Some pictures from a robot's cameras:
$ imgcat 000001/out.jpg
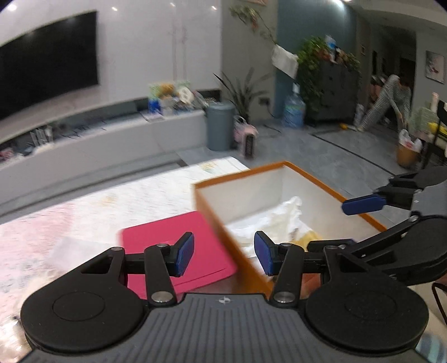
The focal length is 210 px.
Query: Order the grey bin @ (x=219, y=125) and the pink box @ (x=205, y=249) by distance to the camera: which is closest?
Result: The pink box
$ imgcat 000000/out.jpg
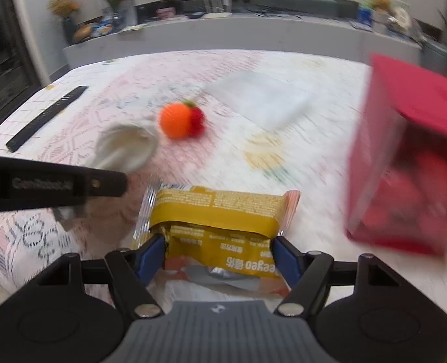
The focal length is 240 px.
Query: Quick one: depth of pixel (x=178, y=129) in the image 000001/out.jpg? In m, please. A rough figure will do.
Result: 1.66m
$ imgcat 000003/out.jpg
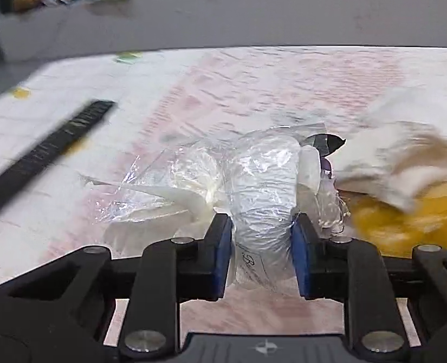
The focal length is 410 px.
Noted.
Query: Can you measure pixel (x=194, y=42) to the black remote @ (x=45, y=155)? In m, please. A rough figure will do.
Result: 1.50m
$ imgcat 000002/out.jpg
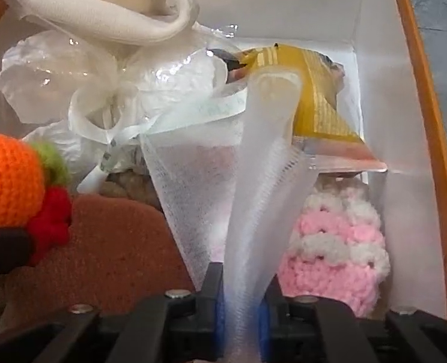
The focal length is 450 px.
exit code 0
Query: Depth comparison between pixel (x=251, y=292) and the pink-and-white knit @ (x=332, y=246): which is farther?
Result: The pink-and-white knit @ (x=332, y=246)
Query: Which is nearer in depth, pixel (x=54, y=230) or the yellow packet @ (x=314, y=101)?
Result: Pixel (x=54, y=230)
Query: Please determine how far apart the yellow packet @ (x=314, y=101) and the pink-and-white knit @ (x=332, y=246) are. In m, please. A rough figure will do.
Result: 0.07m
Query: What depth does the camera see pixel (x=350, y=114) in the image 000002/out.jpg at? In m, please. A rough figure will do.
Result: 0.28m
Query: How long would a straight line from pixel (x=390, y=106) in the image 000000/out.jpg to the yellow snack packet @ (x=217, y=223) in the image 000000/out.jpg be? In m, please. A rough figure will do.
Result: 0.12m
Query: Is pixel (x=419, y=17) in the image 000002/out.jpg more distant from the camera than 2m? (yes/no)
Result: No
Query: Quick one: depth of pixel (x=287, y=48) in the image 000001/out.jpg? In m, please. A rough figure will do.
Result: 2.01m
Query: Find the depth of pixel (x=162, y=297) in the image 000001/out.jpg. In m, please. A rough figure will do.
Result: 0.06m
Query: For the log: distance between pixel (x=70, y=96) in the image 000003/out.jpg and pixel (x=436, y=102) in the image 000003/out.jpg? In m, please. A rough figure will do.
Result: 0.48m
